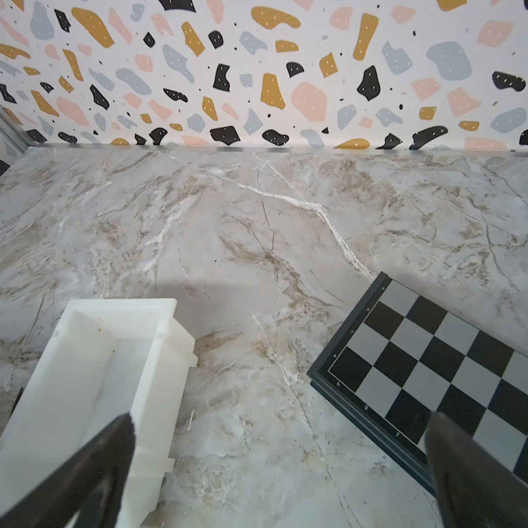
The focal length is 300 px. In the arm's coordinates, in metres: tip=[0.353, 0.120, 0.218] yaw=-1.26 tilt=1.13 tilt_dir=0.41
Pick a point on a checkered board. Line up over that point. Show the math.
Checkered board: pixel (505, 387)
Spot straight below the gripper: (328, 480)
Error right in the image ≈ 0.144 m
Error up in the image ≈ 0.053 m
Image right, in the arm's axes = (cos(yaw), sin(yaw)) = (cos(-1.26), sin(-1.26)) = (0.306, -0.952)
Image up, in the arm's axes = (-sin(yaw), cos(yaw)) = (0.952, 0.306)
Move = error right · image right + error up · image up = 0.144 · (0.306, -0.952) + 0.053 · (0.952, 0.306) = (0.095, -0.121) m
New position = tip + move = (0.353, 0.120) + (0.095, -0.121) = (0.448, -0.001) m
Distance to move = √(0.095² + (-0.121)²) = 0.154 m
Lined up to begin with (within 0.02 m)? 0.154 ≥ 0.02, so no
